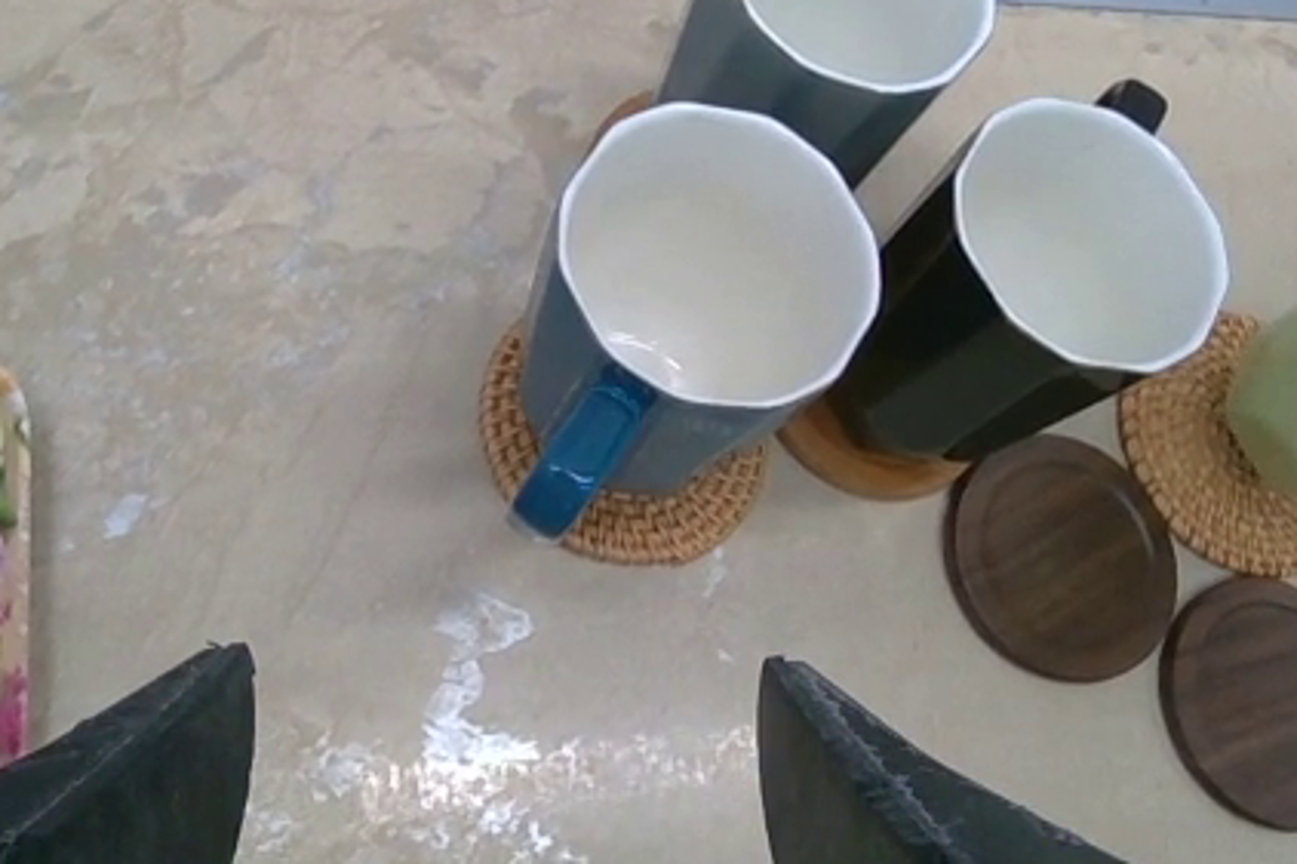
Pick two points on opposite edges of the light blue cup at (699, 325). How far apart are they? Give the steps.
Real span ≈ 8.2 cm
Endpoints: (529, 315), (858, 336)
Span in pixels = √((858 − 529)² + (336 − 315)²) = 330 px
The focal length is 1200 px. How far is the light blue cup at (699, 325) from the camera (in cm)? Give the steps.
Depth = focal length × real span / span in pixels = 1200 × 8.2 / 330 = 29.8 cm
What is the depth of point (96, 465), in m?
0.365
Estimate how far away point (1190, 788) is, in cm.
41.2
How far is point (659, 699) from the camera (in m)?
0.381
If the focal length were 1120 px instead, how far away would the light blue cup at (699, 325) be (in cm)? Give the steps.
Depth = focal length × real span / span in pixels = 1120 × 8.2 / 330 = 27.8 cm
